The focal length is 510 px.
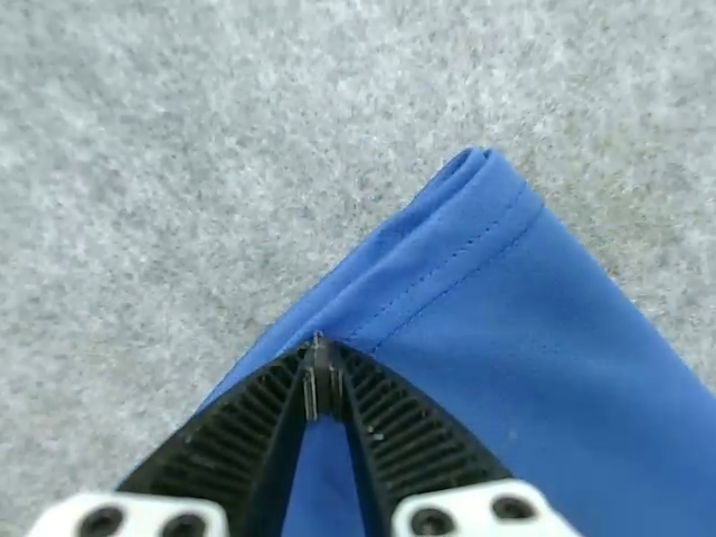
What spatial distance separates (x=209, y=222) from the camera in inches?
4.97

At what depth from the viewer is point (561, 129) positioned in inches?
5.45

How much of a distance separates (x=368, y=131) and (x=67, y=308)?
0.280 ft

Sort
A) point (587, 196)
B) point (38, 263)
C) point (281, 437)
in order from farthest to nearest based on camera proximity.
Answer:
point (587, 196), point (38, 263), point (281, 437)

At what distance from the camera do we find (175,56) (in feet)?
0.401

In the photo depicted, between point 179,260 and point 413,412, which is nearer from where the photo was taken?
point 413,412

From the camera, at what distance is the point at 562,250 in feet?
0.422

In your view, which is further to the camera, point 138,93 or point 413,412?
point 138,93

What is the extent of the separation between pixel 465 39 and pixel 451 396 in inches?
3.64

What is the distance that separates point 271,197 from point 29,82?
6.1 centimetres

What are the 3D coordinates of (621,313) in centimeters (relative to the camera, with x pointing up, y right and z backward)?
(-1.3, 7.1, -13.2)

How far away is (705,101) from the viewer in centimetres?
14.4

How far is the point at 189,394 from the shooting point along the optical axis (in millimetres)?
128

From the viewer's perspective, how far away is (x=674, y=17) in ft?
0.461

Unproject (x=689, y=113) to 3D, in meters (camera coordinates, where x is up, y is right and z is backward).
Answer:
(0.042, 0.097, -0.144)

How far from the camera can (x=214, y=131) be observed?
0.125 metres

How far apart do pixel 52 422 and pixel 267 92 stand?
0.315 ft

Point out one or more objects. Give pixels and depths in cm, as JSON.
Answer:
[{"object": "blue shirt", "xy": [503, 337], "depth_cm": 13.1}]
